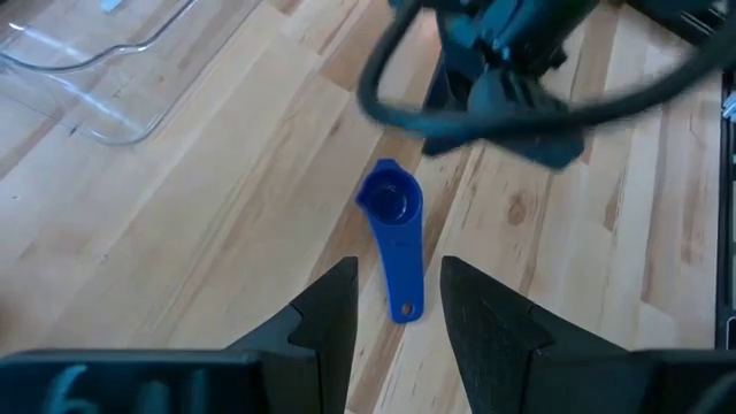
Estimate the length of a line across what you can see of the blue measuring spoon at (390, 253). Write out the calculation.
Real size ≈ 13.4 cm
Edges: (389, 159), (391, 320)
Size in the image = √((391 − 389)² + (320 − 159)²) = 161 px
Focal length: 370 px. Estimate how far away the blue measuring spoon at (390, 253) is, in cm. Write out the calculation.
Depth = focal length × real size / size in the image = 370 × 13.4 / 161 = 30.8 cm
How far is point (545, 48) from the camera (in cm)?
19.8
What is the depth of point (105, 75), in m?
0.301
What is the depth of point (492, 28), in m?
0.200
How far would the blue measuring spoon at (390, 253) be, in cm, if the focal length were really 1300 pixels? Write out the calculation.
Depth = focal length × real size / size in the image = 1300 × 13.4 / 161 = 108.2 cm
